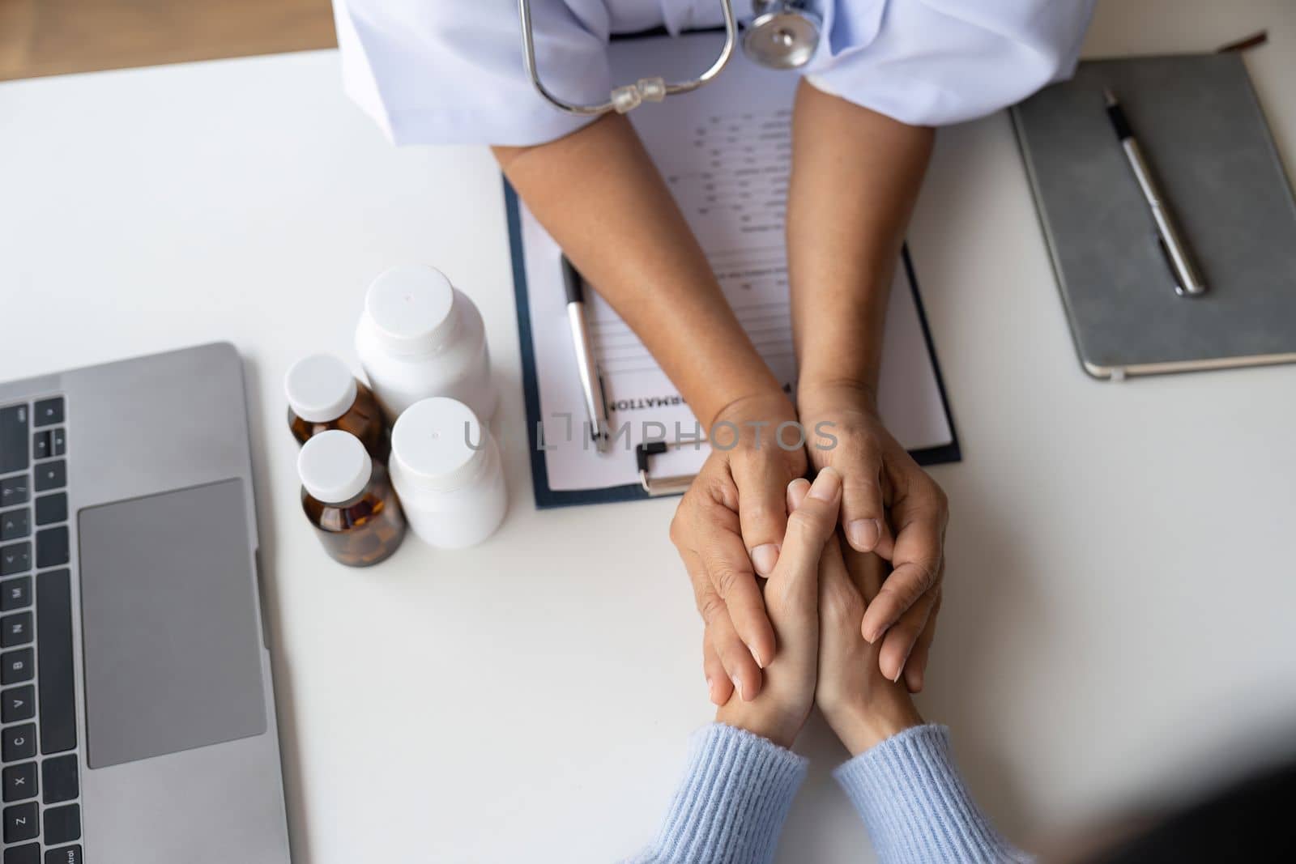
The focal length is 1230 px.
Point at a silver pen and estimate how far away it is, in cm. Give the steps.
Pixel: (1157, 206)
Edges: (1106, 90), (1194, 294)
Span in the image = √((1194 - 1106)² + (294 - 90)²) = 222 px
Real span ≈ 13.1 cm
Depth = focal length × real span / span in the image = 1230 × 13.1 / 222 = 72.6 cm
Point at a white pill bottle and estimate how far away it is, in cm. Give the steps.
Pixel: (423, 342)
Edges: (376, 278), (483, 421)
Span in the image = √((483 - 376)² + (421 - 278)²) = 179 px
Real span ≈ 8.5 cm
Depth = focal length × real span / span in the image = 1230 × 8.5 / 179 = 58.4 cm
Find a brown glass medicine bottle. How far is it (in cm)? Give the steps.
Pixel: (349, 500)
Edges: (317, 434), (379, 561)
Span in the image = √((379 - 317)² + (561 - 434)²) = 141 px
Real span ≈ 6.9 cm
Depth = focal length × real span / span in the image = 1230 × 6.9 / 141 = 60.2 cm
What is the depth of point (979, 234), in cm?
74.5
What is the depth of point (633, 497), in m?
0.667
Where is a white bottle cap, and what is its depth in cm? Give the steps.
Pixel: (411, 308)
Edges: (377, 337), (447, 278)
Span in the image = √((447 - 377)² + (337 - 278)²) = 92 px
Real span ≈ 4.2 cm
Depth = focal length × real span / span in the image = 1230 × 4.2 / 92 = 56.2 cm
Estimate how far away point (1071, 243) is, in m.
0.733
